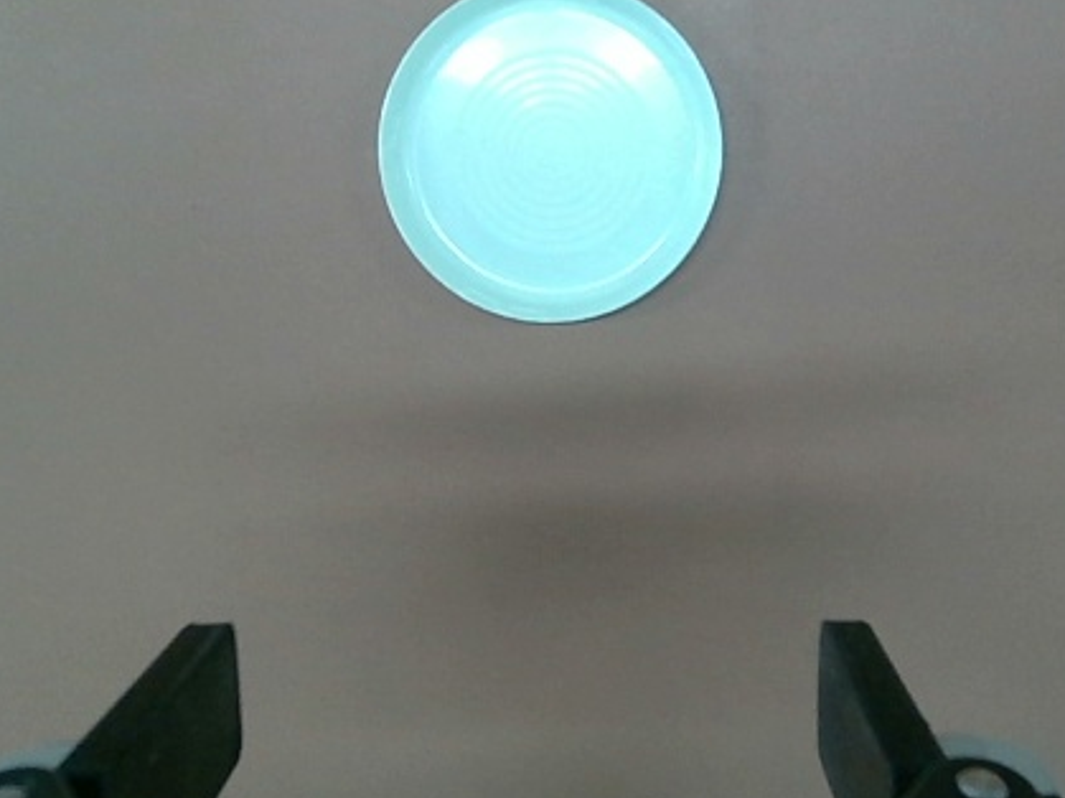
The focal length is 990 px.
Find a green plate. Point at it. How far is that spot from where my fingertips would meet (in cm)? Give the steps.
Where the fingertips would meet: at (530, 645), depth: about 16.4 cm
Green plate: at (552, 148), depth: about 53.5 cm
Forward = object depth - fingertip depth = 53.5 - 16.4 = 37.1 cm
Right of the fingertips: about -1.1 cm
Down from the fingertips: about -13.0 cm
Straight-line distance = sqrt(forward^2 + right^2 + down^2) = sqrt(37.1^2 + (-1.1)^2 + (-13.0)^2) = 39.3 cm
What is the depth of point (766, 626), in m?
0.565
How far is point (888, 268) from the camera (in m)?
0.538
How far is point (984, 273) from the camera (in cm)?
53.5
